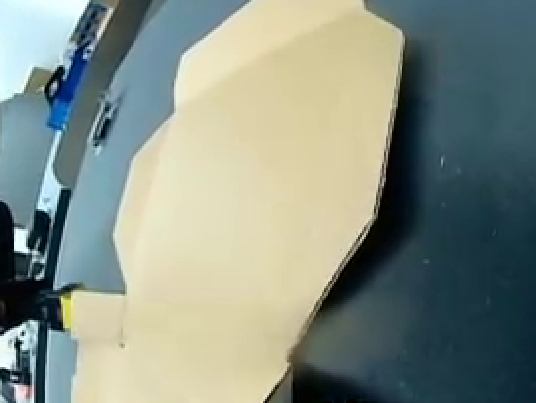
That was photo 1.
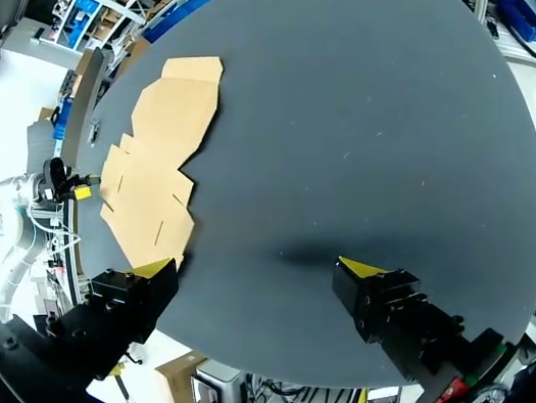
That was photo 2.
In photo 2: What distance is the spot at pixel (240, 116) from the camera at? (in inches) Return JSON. {"value_in": 9.8}
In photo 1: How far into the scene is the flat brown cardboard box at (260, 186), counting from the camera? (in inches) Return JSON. {"value_in": 6.7}
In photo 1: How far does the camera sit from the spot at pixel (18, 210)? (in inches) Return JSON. {"value_in": 104.6}
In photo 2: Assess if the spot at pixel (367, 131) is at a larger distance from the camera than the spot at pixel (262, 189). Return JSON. {"value": false}
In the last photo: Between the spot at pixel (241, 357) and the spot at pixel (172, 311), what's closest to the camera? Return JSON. {"value": "spot at pixel (241, 357)"}
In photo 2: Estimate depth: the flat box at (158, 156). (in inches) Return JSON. {"value_in": 12.7}
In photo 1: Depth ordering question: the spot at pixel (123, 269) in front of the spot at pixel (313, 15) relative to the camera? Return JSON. {"value": false}
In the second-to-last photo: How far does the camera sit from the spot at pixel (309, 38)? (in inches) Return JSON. {"value_in": 7.2}
